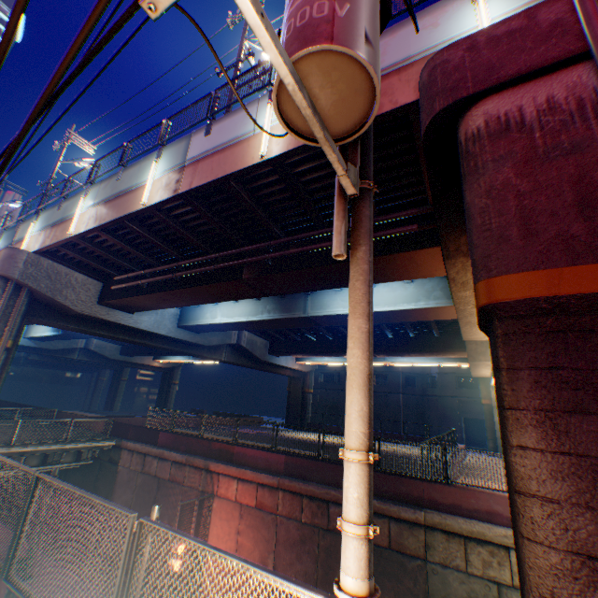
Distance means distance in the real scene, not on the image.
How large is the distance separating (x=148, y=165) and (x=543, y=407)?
13.0 metres

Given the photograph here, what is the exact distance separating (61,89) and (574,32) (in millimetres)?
6075

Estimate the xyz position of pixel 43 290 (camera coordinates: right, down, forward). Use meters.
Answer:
(-12.59, -0.44, 14.73)

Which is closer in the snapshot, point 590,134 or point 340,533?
point 590,134

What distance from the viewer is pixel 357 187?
103 inches

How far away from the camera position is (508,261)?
11.7ft

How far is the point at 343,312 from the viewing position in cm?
1514

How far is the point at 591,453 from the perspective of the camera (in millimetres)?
2766

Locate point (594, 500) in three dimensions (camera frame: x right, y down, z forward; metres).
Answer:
(2.64, 1.80, 2.67)

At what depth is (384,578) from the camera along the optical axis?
1050 centimetres

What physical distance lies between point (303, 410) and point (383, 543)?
2714 cm

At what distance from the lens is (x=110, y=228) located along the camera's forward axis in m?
12.4

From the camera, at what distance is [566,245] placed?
333cm

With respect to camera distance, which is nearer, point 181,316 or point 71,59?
point 71,59

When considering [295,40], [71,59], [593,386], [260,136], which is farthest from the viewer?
[260,136]

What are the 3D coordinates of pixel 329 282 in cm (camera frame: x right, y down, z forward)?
(116, -62, 1139)

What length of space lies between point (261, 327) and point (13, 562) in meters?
15.9

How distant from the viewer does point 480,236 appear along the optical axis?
3.90 meters

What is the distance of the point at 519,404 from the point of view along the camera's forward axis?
125 inches

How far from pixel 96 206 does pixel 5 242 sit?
10.2 m

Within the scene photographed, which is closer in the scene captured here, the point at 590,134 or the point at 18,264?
the point at 590,134

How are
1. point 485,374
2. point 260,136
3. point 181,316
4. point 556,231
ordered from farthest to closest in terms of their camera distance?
point 485,374 > point 181,316 > point 260,136 > point 556,231

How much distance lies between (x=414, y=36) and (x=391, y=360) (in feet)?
87.0
